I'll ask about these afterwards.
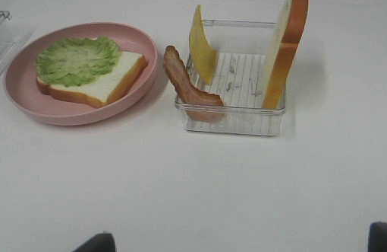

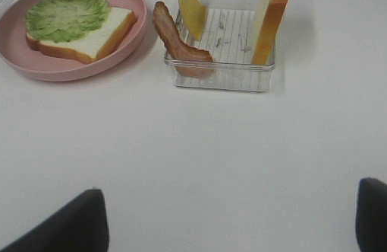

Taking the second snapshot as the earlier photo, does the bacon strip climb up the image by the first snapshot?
No.
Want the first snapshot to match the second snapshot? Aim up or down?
Down.
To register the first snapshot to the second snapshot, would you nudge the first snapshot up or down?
Up.
